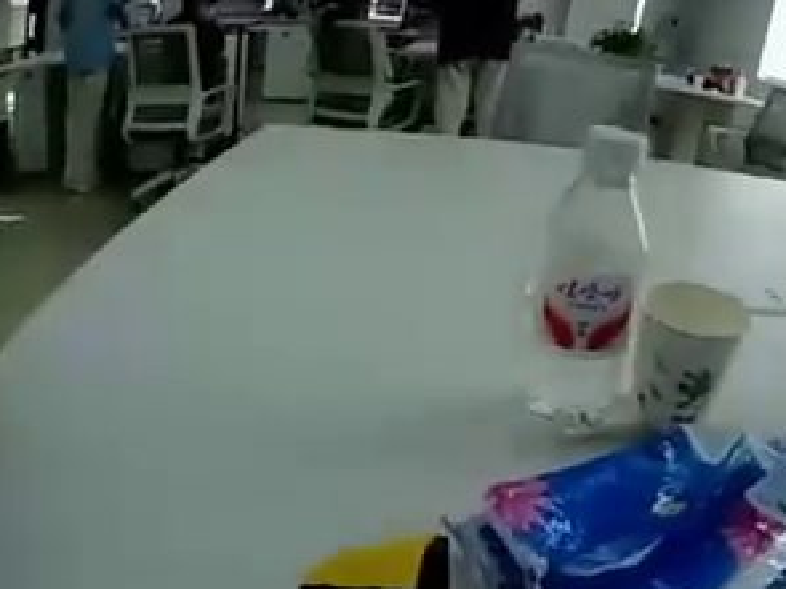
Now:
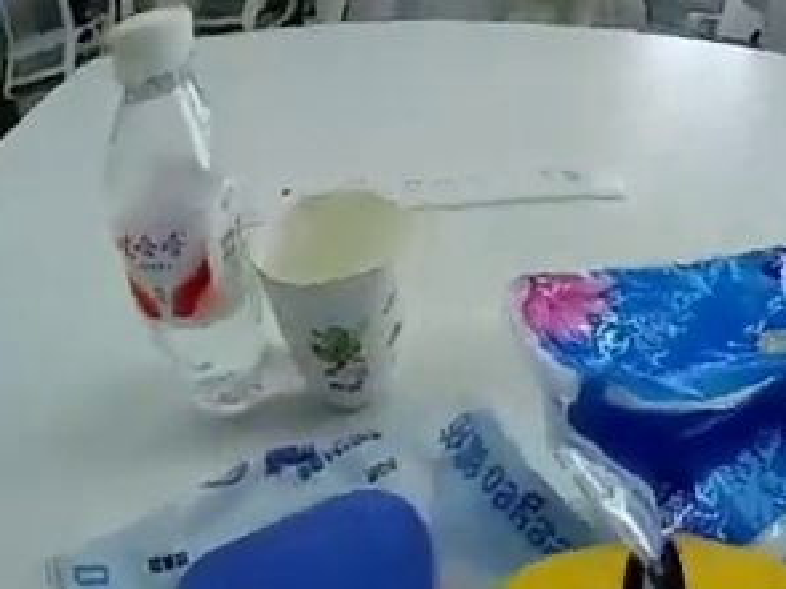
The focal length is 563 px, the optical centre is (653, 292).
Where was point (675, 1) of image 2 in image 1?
[774, 144]
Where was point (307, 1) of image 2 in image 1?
[427, 110]
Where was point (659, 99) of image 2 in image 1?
out of view
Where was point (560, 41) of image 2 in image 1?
[715, 183]
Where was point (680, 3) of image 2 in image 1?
[779, 147]
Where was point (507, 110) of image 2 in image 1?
[702, 240]
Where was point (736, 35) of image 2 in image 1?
out of view
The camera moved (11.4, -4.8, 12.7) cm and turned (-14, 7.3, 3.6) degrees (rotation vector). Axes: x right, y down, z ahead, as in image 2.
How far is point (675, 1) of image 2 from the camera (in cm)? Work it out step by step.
In image 1: (774, 144)
Lens distortion: too large to triangulate
Depth by eye ≈ 277.5 cm
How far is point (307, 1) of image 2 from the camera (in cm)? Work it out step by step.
In image 1: (427, 110)
Lens distortion: too large to triangulate
Depth by eye ≈ 213.8 cm
